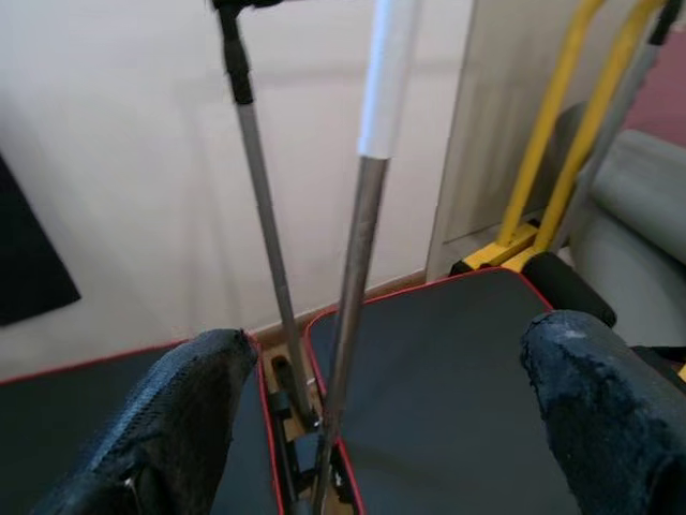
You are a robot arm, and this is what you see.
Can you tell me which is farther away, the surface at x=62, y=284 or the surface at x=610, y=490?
Farther: the surface at x=62, y=284
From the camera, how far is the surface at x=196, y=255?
It's 33.0 inches away.
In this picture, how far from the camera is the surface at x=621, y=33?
About 32.3 inches from the camera.
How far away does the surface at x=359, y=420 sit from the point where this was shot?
I'd estimate 14.9 inches.
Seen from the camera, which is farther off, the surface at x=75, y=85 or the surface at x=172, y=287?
The surface at x=172, y=287 lies farther out.
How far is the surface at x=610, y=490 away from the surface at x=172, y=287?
Around 34.5 inches.
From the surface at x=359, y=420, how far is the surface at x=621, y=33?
Just about 34.4 inches.
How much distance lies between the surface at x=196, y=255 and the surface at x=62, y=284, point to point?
Just about 9.0 inches.
